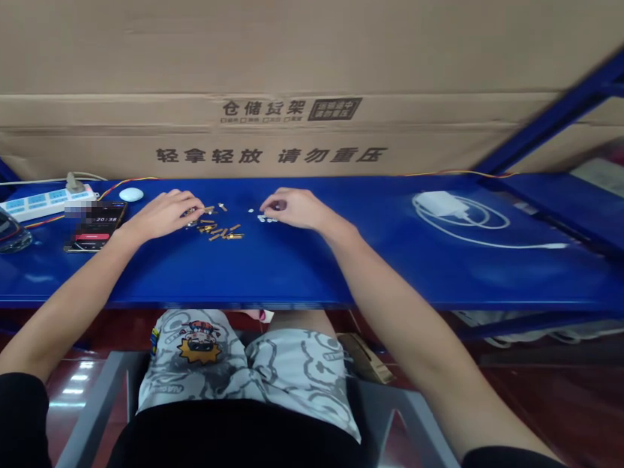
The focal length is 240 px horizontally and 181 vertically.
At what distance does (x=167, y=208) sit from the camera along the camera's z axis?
32.3 centimetres

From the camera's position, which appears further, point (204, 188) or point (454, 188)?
point (454, 188)

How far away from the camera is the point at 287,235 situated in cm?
47.2

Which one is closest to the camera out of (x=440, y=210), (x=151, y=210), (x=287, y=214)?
(x=151, y=210)

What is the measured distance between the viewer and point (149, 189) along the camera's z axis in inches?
17.59

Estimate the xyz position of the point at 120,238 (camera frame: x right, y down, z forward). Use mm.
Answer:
(-256, 11, 269)

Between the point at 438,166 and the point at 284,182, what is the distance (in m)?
0.343

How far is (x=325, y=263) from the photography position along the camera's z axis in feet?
1.732

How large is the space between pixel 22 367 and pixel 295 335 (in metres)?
0.476

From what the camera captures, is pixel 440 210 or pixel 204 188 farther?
pixel 440 210

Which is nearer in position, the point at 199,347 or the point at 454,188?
the point at 199,347

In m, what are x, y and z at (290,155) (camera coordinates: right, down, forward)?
(-0.041, -0.225, 0.545)

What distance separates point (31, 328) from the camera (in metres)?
0.173

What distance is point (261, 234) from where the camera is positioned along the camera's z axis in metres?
0.446

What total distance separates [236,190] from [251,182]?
68 mm

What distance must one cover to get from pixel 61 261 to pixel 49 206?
0.149 meters

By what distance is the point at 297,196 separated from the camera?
41.1 cm

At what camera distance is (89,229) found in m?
0.325

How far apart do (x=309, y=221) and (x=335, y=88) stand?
0.954ft

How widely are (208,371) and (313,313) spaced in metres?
0.293

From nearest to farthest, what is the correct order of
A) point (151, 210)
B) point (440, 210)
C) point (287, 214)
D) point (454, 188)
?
point (151, 210) < point (287, 214) < point (440, 210) < point (454, 188)

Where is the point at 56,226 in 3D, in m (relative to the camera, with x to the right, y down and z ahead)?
(-0.454, -0.016, 0.302)

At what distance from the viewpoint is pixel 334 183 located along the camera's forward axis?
27.24 inches
